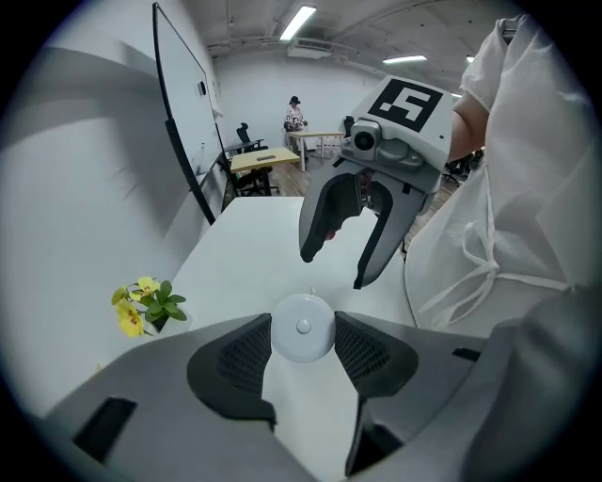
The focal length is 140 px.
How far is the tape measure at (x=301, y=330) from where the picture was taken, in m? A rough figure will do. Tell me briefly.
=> Estimated at 0.09 metres.
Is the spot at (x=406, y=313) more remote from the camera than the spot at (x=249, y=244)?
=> Nope
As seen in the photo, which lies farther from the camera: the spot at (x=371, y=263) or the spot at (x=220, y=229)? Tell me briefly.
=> My answer is the spot at (x=220, y=229).
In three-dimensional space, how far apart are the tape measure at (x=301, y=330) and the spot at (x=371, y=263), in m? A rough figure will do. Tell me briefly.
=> Just about 0.07 metres.
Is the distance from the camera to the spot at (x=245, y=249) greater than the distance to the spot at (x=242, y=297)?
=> Yep
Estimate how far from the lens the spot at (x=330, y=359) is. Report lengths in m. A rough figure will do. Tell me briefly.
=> Approximately 0.19 metres.
